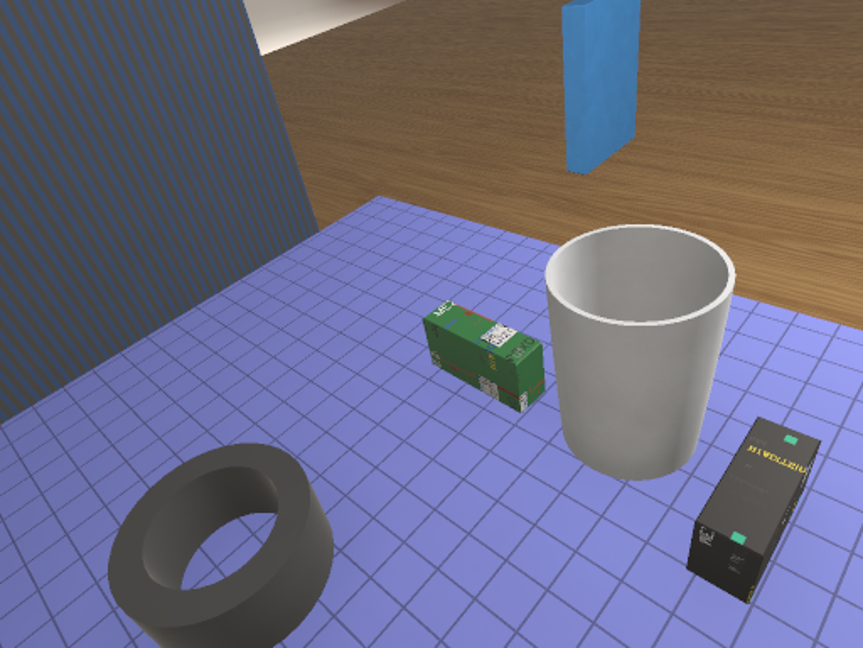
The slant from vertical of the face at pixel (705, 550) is 0°.
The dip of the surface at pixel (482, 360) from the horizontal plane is 89°.
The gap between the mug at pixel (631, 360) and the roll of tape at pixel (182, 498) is 15.7 cm.
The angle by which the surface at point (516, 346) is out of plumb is 90°.
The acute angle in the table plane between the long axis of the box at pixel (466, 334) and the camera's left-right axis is 45°.
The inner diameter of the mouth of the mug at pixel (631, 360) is 8.8 cm.
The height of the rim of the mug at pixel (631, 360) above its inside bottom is 11.8 cm.
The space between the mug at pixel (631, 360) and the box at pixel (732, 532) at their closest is 2.5 cm.
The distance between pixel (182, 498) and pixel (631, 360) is 27.0 cm.
